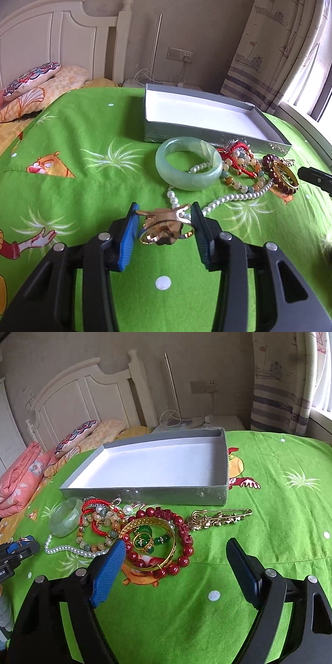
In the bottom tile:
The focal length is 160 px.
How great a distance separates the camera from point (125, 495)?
0.208 m

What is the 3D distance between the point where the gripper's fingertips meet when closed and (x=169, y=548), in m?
0.030

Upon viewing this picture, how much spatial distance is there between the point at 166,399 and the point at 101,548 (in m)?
0.990

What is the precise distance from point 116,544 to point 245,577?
8.5cm

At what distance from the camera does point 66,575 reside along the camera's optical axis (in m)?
0.155

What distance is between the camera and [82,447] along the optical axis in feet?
2.554

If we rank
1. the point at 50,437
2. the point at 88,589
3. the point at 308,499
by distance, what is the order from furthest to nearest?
the point at 50,437 → the point at 308,499 → the point at 88,589

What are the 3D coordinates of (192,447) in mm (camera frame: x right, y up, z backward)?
(50, 98, -289)

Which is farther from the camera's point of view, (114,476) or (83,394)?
(83,394)

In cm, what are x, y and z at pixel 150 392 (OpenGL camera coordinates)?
(-10.9, 68.5, -85.4)

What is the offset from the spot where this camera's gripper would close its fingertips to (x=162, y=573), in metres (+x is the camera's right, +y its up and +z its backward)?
(-0.013, -0.028, -0.001)

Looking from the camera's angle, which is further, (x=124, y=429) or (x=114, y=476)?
(x=124, y=429)

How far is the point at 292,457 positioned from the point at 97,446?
2.871 feet

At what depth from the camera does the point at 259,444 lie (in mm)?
257

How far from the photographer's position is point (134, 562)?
145 mm

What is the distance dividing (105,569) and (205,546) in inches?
3.96

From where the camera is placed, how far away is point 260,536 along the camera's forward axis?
0.447 feet

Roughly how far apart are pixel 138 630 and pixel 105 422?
44.73 inches

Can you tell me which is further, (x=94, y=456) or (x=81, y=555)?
(x=94, y=456)

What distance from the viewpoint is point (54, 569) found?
0.163 m

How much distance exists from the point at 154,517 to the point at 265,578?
0.435 feet

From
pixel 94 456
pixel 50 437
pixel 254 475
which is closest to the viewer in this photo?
pixel 254 475

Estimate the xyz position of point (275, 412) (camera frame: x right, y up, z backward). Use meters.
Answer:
(0.454, 0.366, -0.471)

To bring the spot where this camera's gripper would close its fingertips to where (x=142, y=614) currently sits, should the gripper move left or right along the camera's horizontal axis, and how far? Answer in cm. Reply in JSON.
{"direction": "left", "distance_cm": 3.2}

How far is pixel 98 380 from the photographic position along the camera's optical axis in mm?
790

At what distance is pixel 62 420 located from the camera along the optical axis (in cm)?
106.7

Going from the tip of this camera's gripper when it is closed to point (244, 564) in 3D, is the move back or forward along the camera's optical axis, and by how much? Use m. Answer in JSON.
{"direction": "back", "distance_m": 0.053}
